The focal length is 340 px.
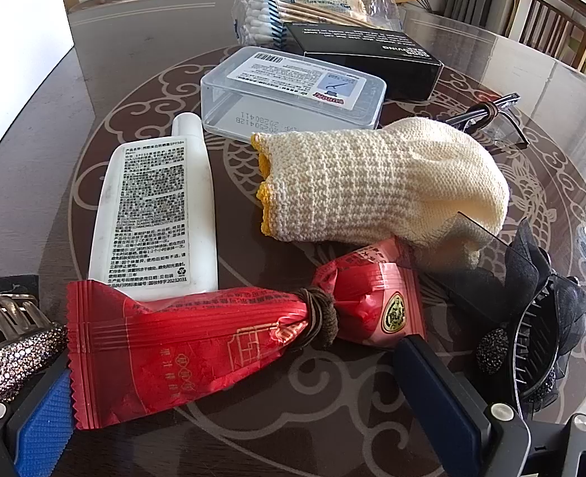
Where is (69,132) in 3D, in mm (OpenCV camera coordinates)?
(-141, -69, 179)

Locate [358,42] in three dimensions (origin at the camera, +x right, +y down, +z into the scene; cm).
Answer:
(4.9, -13.3, 20.5)

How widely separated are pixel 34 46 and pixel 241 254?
0.280m

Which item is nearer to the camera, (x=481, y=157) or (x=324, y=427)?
(x=324, y=427)

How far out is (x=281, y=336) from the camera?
0.088 meters

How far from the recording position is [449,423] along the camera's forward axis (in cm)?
7.4

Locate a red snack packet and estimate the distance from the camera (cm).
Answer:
(199,344), 8.1 cm

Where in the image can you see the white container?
(151, 217)

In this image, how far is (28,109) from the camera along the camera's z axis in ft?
0.640

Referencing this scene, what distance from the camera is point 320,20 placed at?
23.6 cm

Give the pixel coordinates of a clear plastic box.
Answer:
(288, 91)

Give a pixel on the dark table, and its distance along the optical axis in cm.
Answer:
[255,466], 9.2 cm

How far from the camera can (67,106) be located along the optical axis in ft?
0.646

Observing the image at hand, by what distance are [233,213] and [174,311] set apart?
0.072 m

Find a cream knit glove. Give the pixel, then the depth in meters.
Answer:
(377, 182), 0.116 meters

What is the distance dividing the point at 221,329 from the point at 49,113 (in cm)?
22.2

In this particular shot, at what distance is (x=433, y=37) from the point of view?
34.7 cm

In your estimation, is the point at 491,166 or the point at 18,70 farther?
the point at 18,70

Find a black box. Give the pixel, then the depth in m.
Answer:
(361,50), 0.196 m

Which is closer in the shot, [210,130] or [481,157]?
[481,157]

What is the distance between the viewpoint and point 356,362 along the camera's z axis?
0.385ft

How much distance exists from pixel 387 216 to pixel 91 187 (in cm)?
14.1

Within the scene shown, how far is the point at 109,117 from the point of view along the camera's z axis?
188mm
